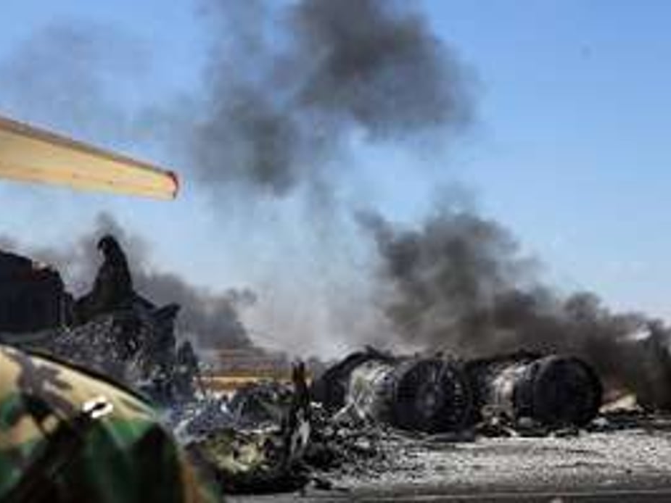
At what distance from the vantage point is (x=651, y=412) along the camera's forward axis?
129ft

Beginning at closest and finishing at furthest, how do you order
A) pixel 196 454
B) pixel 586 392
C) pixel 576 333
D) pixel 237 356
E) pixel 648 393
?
1. pixel 196 454
2. pixel 586 392
3. pixel 648 393
4. pixel 576 333
5. pixel 237 356

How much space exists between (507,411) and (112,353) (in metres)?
11.2

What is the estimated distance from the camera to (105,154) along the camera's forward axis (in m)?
21.0

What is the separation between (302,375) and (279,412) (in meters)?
4.11

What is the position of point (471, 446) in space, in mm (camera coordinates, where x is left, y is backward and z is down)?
(-2261, -25367, 3229)

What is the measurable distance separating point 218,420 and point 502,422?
7.39m

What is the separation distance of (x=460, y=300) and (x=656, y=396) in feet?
44.2

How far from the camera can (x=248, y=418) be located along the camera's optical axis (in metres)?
26.4

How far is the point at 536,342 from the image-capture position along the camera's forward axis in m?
49.1

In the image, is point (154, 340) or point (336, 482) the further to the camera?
point (154, 340)

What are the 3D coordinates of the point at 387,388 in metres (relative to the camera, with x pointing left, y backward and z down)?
(-1.03, -30.13, 2.71)

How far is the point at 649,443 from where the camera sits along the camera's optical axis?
2515 cm

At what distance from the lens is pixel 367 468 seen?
20087 mm

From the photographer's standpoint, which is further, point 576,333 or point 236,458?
point 576,333

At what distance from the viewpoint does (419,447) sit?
24.6m

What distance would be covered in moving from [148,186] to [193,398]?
388cm

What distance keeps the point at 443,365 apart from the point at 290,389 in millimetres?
4054

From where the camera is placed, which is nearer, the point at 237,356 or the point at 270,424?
the point at 270,424

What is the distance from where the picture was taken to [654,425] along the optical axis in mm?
32360

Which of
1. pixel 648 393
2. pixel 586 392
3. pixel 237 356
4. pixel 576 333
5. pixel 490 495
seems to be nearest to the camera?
pixel 490 495

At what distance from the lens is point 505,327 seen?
5125 centimetres

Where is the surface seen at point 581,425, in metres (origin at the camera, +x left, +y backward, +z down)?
(-4.88, -30.42, 3.47)
